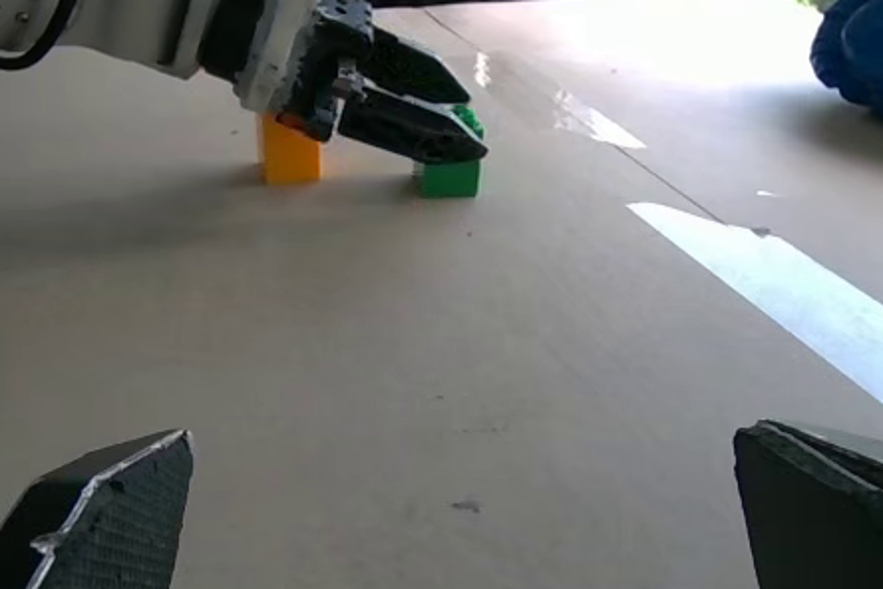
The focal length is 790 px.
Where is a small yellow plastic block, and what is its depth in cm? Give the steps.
Location: (289, 154)
Edges: (259, 149), (321, 149)
Size in the image = 321 - 259 = 62 px
Physical size ≈ 3.2 cm
Distance from the camera = focal length · physical size / size in the image = 790 · 3.2 / 62 = 40.8 cm
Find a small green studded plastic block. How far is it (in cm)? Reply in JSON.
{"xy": [458, 180], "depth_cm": 40.9}
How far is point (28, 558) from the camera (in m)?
0.067
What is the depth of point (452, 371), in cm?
30.0
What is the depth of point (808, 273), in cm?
36.5
